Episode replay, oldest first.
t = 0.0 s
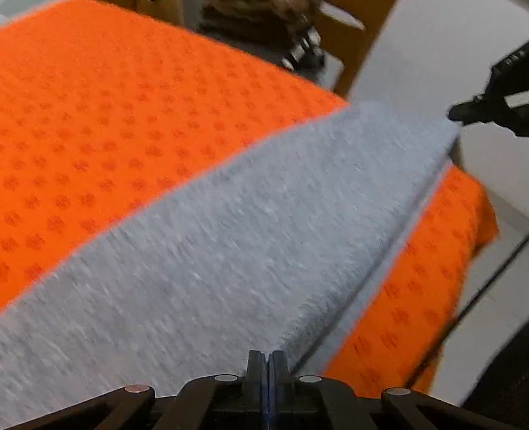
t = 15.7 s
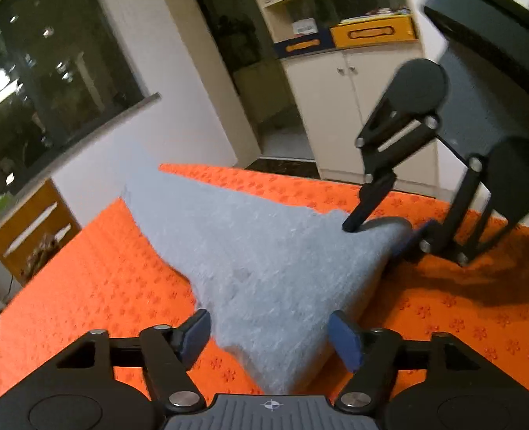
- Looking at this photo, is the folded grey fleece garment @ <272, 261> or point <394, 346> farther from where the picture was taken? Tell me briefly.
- The folded grey fleece garment @ <272, 261> is further.
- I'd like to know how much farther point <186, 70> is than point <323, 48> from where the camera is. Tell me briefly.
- 66 cm, approximately.
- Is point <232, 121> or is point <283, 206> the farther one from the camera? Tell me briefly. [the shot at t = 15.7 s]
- That would be point <232, 121>.
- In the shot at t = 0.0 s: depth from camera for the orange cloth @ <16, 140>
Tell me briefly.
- 27 cm, roughly.
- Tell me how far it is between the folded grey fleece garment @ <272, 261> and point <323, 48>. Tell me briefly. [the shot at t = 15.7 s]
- 124 cm
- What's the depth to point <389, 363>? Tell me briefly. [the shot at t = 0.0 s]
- 21 cm from the camera.
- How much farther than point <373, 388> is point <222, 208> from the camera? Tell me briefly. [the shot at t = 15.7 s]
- The gap is 28 cm.
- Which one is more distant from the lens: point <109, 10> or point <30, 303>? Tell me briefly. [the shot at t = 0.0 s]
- It's point <109, 10>.
